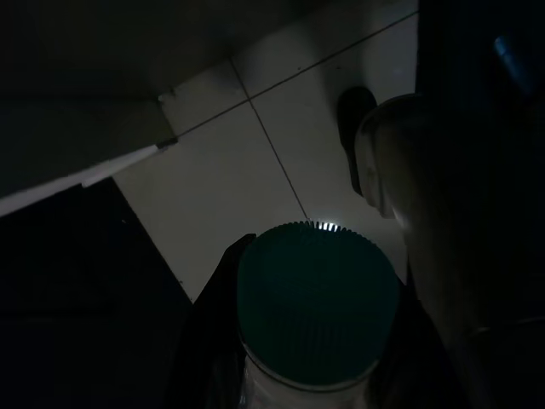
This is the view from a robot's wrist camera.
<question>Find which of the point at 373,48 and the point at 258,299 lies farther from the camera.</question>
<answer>Looks like the point at 373,48.</answer>
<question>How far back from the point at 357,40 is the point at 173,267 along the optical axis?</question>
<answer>17.7 centimetres, approximately.</answer>
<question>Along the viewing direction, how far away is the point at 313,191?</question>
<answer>64.9 centimetres or so.</answer>
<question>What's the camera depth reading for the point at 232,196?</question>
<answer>Its depth is about 66.3 centimetres.</answer>
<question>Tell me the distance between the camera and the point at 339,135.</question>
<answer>I'd say 61.1 centimetres.</answer>
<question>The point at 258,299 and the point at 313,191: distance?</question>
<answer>approx 58.7 centimetres</answer>
